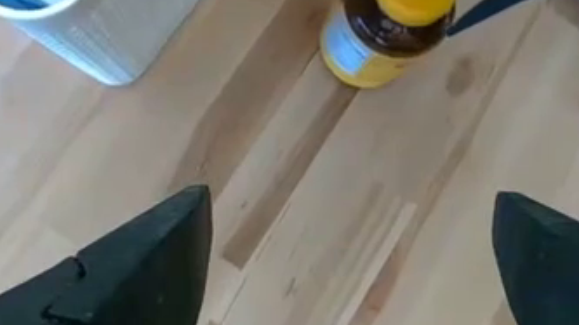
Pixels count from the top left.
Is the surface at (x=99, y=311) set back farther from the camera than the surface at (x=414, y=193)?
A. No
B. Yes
A
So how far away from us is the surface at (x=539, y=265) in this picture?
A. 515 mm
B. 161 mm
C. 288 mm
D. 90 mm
D
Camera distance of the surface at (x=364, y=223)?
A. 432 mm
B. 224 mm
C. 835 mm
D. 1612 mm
A
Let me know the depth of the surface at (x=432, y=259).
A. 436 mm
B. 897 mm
A
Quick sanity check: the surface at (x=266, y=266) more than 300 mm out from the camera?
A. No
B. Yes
B
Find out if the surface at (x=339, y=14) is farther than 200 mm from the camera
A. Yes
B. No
A
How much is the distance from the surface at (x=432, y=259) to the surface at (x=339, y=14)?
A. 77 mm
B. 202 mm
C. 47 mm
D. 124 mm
B
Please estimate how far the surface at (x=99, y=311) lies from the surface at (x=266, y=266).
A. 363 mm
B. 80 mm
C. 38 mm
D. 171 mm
A
